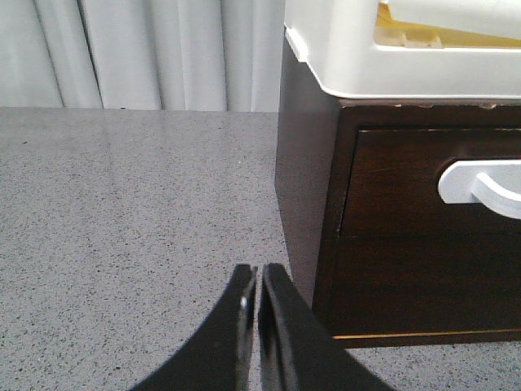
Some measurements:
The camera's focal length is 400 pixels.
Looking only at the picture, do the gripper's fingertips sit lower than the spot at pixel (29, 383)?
no
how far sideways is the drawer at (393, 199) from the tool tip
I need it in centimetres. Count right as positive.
8.6
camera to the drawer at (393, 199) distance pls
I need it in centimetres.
25.5
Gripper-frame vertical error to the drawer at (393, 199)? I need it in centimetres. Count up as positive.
-2.9
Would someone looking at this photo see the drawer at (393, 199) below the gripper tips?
no
